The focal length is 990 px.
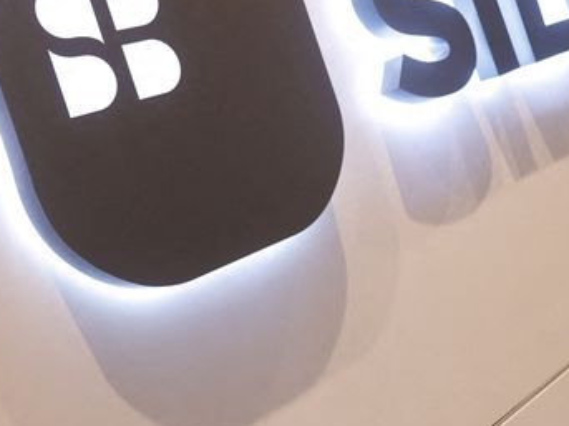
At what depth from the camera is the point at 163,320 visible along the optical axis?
4.83 ft

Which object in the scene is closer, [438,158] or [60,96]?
[60,96]

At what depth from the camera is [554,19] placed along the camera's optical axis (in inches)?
88.9

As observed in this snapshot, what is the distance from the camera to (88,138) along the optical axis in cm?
140

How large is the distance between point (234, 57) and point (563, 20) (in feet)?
3.14

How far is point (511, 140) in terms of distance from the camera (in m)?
2.05

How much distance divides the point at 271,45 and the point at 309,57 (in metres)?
0.08

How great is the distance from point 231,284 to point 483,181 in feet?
2.18

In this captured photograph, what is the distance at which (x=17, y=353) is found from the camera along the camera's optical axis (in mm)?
1350

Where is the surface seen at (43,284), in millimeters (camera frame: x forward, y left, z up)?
(1384, 319, -93)

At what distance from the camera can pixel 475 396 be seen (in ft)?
6.12

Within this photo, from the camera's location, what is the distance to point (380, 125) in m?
1.83

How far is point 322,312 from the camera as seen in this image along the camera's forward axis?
65.6 inches

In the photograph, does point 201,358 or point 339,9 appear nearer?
point 201,358

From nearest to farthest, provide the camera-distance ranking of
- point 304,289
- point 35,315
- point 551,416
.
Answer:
point 35,315, point 304,289, point 551,416

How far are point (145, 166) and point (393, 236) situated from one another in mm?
541

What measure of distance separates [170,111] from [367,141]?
45cm

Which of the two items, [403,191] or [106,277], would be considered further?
[403,191]

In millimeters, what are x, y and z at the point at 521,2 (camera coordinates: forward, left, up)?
(2122, -525, 466)

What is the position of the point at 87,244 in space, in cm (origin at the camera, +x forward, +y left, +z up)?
(138, 26, -4)

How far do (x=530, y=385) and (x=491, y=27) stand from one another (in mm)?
743

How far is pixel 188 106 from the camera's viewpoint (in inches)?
59.6

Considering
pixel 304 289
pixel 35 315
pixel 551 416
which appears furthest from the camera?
pixel 551 416
